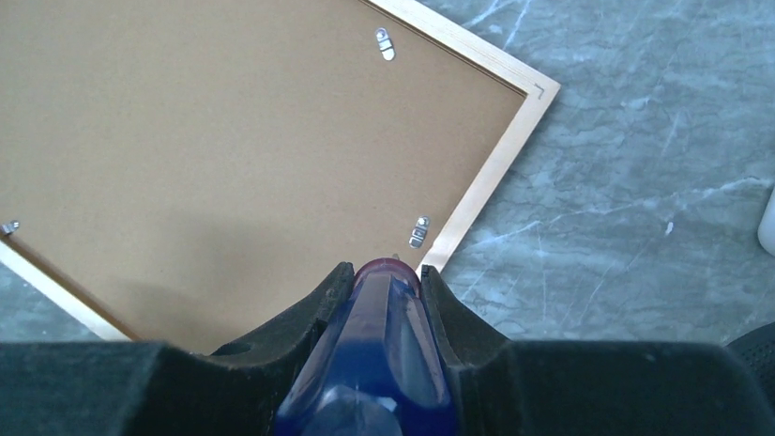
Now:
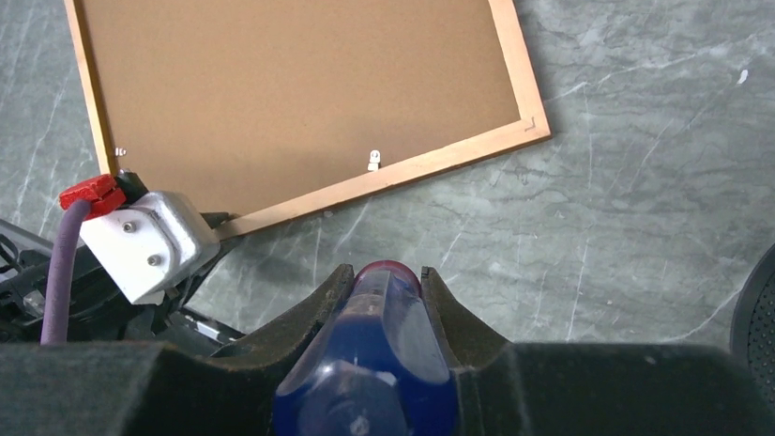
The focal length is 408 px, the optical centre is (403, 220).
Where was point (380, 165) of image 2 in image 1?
hidden
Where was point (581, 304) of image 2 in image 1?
hidden
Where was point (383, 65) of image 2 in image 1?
[334, 189]
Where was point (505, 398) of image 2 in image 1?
on the gripper
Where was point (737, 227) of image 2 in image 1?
hidden
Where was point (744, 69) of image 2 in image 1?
[670, 221]
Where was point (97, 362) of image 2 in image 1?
on the gripper
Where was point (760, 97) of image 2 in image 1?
[683, 246]
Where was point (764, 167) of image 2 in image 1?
[687, 307]
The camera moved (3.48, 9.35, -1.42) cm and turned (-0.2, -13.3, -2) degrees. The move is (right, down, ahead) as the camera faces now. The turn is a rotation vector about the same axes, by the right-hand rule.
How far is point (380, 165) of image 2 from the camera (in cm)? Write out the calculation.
Same point in image 1: hidden, so can't triangulate
Depth by eye ≈ 31.0 cm
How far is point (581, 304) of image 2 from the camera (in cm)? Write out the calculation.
Same point in image 1: hidden, so can't triangulate
Depth by eye ≈ 27.0 cm
